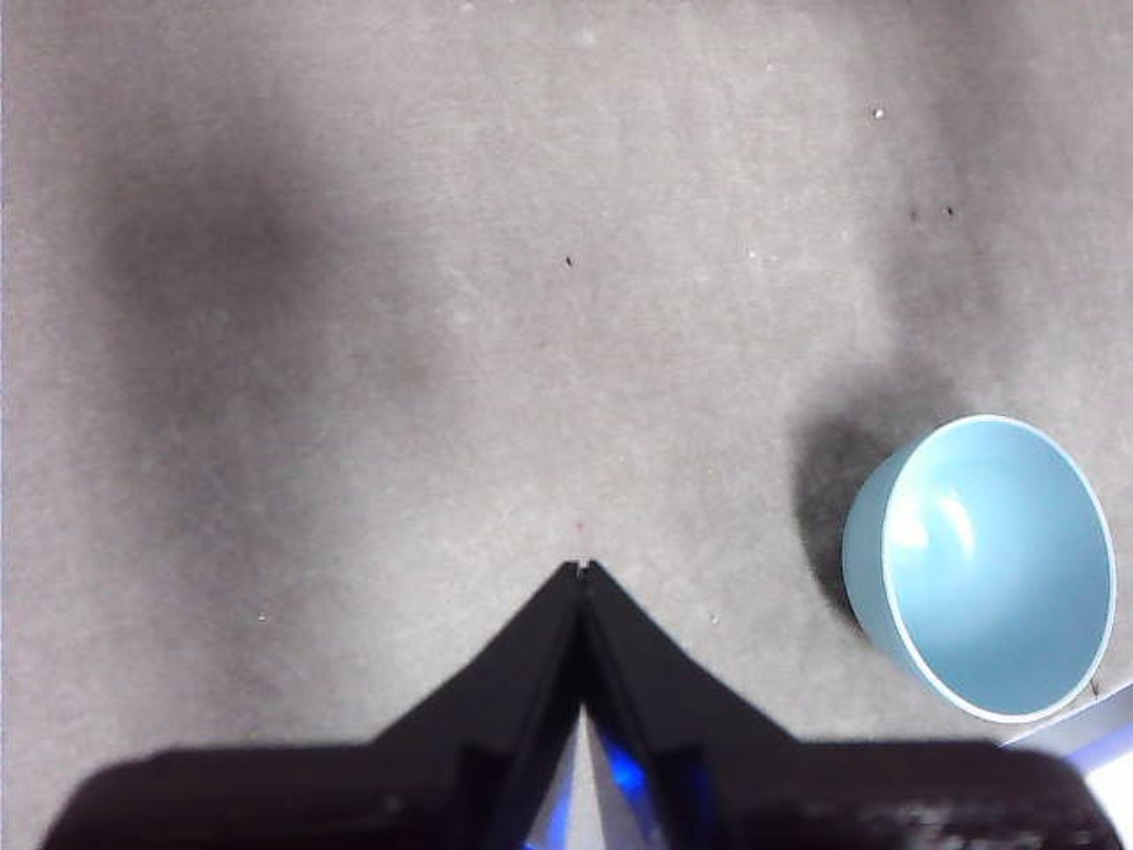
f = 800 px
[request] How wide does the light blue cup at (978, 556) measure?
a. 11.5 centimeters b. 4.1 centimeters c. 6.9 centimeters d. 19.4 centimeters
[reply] a
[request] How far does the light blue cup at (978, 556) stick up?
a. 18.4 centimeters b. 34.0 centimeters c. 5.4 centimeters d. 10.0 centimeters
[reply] c
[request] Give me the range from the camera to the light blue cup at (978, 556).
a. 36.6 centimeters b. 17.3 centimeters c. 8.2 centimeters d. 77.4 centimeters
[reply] a
